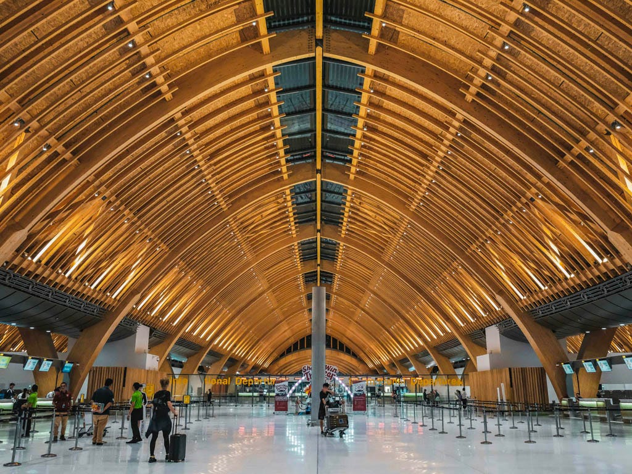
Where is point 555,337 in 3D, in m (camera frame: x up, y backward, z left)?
(-5.46, -28.31, -13.02)

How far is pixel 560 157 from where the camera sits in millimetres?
17766

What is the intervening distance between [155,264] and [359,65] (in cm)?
1553

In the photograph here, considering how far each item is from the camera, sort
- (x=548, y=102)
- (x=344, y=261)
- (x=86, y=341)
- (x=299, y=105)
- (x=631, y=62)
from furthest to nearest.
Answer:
(x=344, y=261) > (x=86, y=341) > (x=299, y=105) > (x=548, y=102) > (x=631, y=62)

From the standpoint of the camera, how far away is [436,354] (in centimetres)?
4781

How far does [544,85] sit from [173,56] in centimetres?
1134

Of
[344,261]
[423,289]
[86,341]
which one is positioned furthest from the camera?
[344,261]

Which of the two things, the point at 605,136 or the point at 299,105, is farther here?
the point at 299,105

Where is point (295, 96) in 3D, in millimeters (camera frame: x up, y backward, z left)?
(5902, -21859, 869)

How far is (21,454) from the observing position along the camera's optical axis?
12.1 m

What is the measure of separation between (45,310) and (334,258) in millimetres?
26301

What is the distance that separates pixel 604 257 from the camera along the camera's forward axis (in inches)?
792

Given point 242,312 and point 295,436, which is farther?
point 242,312

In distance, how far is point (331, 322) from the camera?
7275 centimetres

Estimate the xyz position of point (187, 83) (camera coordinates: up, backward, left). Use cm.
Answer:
(533, -1806, 447)

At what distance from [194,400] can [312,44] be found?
3789 cm

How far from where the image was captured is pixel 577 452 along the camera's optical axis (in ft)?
42.6

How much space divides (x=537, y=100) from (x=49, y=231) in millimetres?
17852

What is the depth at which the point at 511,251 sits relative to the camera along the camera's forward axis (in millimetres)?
24547

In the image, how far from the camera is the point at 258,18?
15.8 metres

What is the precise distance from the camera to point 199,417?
28.5m

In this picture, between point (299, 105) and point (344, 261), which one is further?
point (344, 261)

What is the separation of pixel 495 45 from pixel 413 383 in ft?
124
